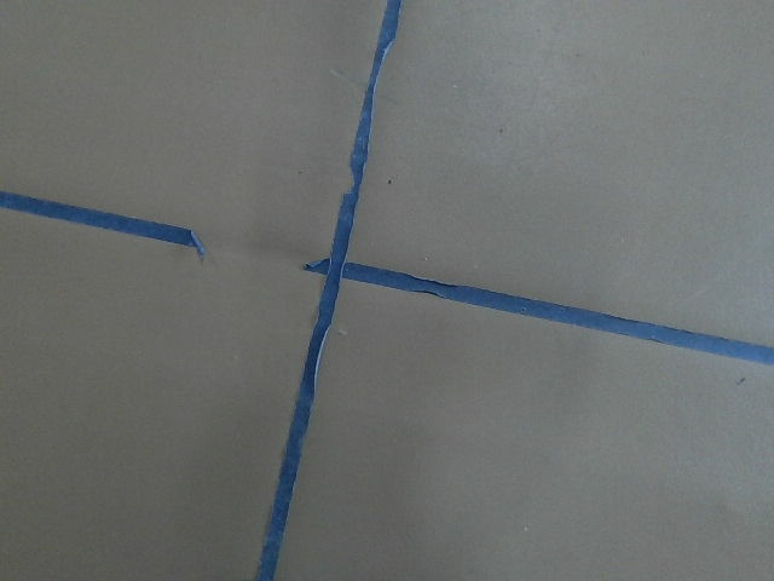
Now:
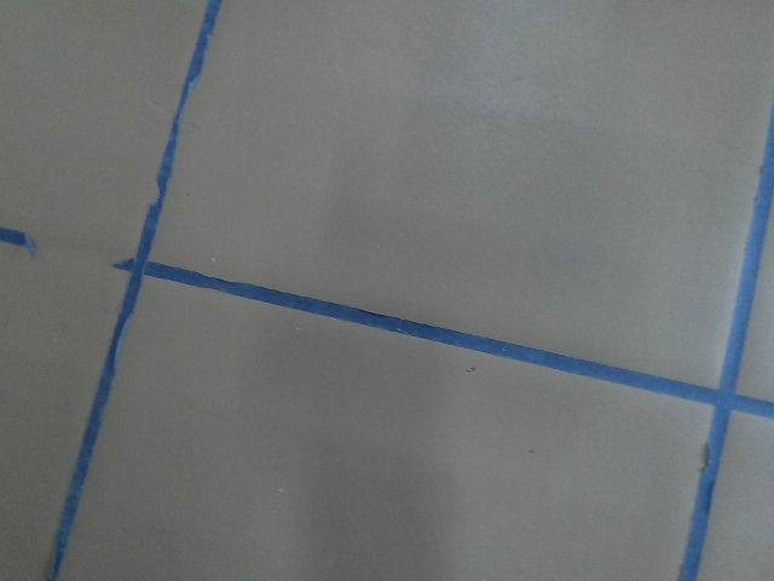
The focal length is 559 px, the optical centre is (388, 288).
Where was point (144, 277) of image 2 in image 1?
[343, 281]
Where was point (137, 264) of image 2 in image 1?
[333, 265]
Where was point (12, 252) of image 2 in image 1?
[176, 254]
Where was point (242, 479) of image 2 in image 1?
[477, 516]
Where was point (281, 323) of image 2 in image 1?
[512, 331]
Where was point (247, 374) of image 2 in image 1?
[475, 392]
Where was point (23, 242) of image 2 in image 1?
[190, 242]
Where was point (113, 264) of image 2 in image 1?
[302, 266]
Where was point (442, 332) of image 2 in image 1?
[705, 336]
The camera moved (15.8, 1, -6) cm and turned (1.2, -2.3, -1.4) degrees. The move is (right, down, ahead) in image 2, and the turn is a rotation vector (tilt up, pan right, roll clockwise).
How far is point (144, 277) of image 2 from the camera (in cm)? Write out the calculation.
Match in image 1: (343, 281)
Lens distortion: small
Corrected for the turn = (343, 281) rotated by (-1.2, 2.3, 1.4) degrees = (366, 292)
Parallax in x = 366 - 144 = 222 px
Pixels from centre = 366 - 388 = -22 px
Depth = (focal length · move right - pixels from centre · move ahead) / parallax = (559 · 15.8 - (-22) · (-6)) / 222 = (8832.2 - 132) / 222 = 8700.2 / 222 = 39.2 cm
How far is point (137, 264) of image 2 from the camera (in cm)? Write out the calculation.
Match in image 1: (333, 265)
Lens distortion: small
Corrected for the turn = (333, 265) rotated by (-1.2, 2.3, 1.4) degrees = (356, 276)
Parallax in x = 356 - 137 = 219 px
Pixels from centre = 356 - 388 = -32 px
Depth = (focal length · move right - pixels from centre · move ahead) / parallax = (559 · 15.8 - (-32) · (-6)) / 219 = (8832.2 - 192) / 219 = 8640.2 / 219 = 39.5 cm
